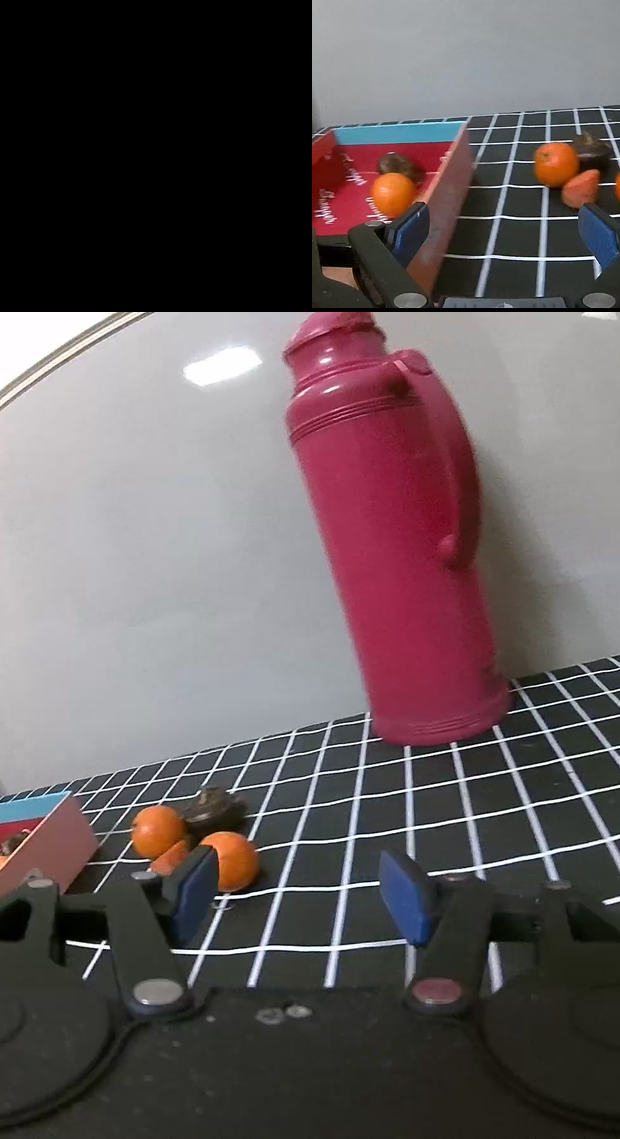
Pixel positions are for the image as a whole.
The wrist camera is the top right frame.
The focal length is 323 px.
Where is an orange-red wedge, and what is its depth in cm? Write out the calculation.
Pixel: (582, 189)
Endpoints: (561, 198), (598, 183)
Span in the image = sqrt((598 - 561)^2 + (198 - 183)^2) = 40 px
Real span ≈ 3.4 cm
Distance from the camera = focal length * real span / span in the image = 323 * 3.4 / 40 = 27.5 cm
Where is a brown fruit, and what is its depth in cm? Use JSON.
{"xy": [395, 165], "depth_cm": 29.9}
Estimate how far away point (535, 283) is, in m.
0.19
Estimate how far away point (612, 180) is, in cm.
29.2
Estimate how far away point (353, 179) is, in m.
0.34
